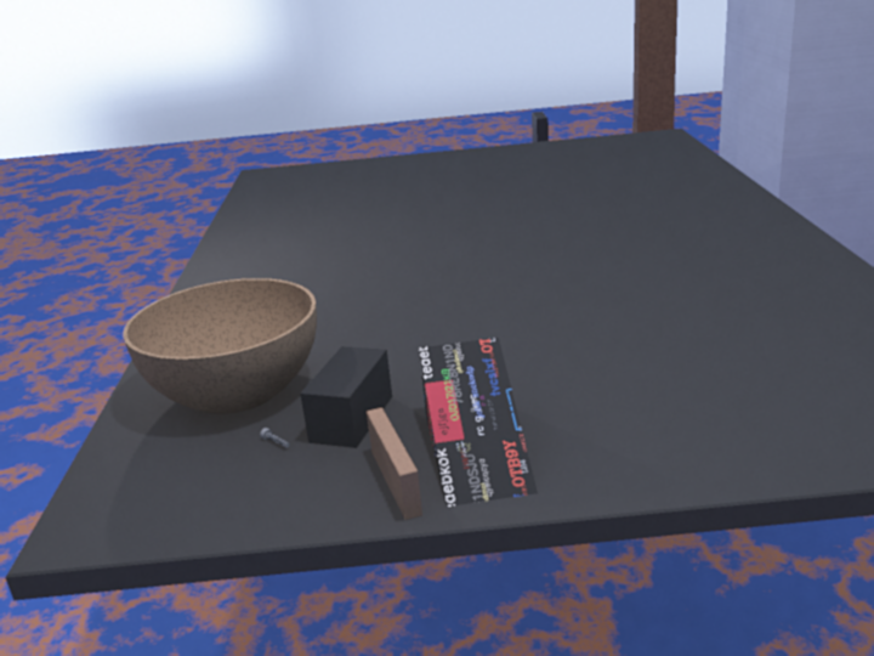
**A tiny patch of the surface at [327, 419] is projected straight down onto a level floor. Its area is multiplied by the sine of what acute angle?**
Roughly 0 deg

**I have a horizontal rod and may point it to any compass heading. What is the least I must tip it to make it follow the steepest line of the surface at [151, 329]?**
Roughly 79 deg

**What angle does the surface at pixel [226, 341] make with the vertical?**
Roughly 40 deg

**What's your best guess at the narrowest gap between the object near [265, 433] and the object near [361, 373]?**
Roughly 2.0 centimeters

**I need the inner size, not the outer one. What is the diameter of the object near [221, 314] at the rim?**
Roughly 20.6 centimeters

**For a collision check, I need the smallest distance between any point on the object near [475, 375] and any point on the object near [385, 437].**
Roughly 2.4 centimeters

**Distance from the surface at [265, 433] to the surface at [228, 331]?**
Roughly 21.5 centimeters

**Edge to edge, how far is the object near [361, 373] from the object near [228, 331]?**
Roughly 3.3 centimeters

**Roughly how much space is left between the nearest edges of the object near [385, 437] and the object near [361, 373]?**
Roughly 1.9 centimeters

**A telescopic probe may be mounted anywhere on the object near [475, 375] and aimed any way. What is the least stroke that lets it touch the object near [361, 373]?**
Roughly 4.9 centimeters

